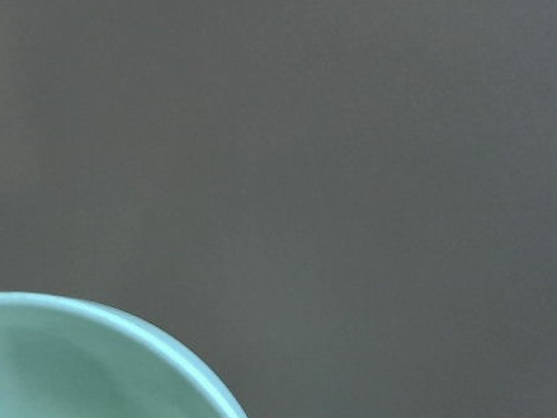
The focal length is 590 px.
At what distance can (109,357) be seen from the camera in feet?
0.59

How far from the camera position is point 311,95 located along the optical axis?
0.630ft

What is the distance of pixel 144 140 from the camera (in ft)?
0.67

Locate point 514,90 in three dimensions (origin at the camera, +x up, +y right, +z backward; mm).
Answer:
(35, 69, -180)

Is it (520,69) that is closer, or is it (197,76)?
(520,69)

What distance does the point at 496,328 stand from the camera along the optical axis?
18.1cm

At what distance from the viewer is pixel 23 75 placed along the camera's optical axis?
0.702 feet

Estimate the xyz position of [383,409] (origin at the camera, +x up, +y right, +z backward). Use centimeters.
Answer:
(-6.3, 3.3, -18.7)

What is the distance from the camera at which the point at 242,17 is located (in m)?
0.20

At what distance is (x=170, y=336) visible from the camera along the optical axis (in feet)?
0.66

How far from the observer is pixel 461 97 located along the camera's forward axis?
0.18 meters

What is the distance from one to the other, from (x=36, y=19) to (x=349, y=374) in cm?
16.8

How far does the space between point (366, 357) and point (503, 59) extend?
99mm

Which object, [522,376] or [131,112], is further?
[131,112]

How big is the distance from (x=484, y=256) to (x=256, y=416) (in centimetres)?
8.9

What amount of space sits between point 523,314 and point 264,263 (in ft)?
0.26

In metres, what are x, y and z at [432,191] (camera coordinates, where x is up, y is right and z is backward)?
(0.005, 0.047, -0.185)

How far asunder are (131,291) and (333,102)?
0.10m

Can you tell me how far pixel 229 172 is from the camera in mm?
198

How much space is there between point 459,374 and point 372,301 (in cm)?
3.4

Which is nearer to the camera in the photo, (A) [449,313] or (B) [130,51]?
(A) [449,313]
